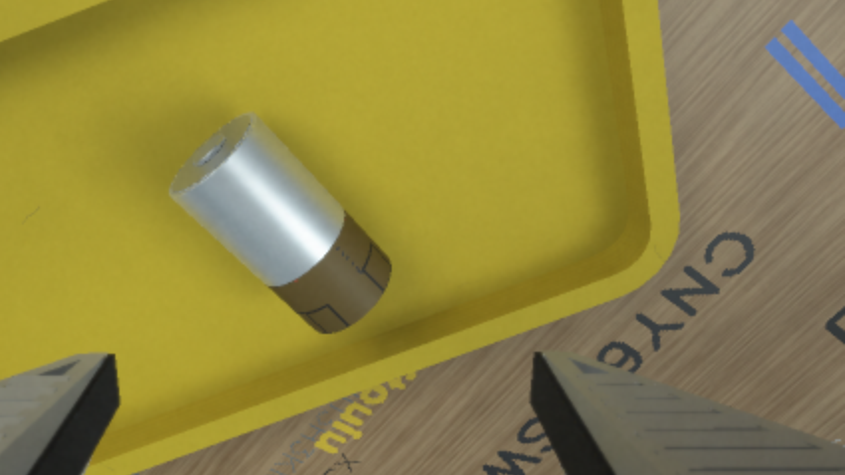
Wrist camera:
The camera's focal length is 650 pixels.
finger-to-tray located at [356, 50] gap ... 8 cm.
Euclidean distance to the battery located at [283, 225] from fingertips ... 5 cm.
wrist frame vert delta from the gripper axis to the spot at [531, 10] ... 5 cm up.
